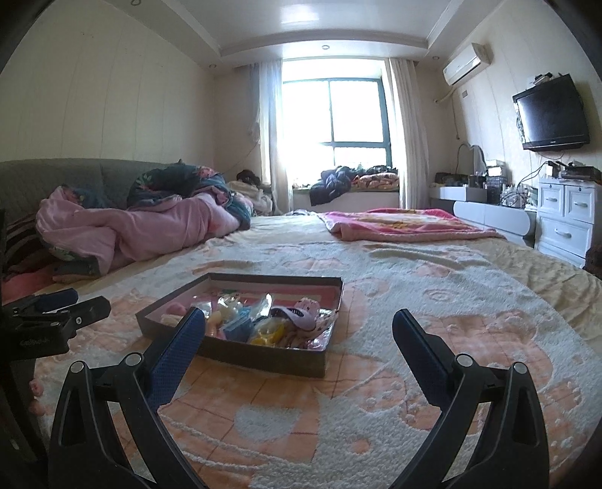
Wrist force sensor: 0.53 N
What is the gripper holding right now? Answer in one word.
Nothing
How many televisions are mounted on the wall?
One television
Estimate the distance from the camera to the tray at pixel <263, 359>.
23.4 cm.
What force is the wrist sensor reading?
The wrist sensor is reading 0.53 N.
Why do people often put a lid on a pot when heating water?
A lid keeps heat in, so the water boils sooner.
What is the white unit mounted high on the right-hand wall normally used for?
It is an air conditioner, used to cool or heat the room.
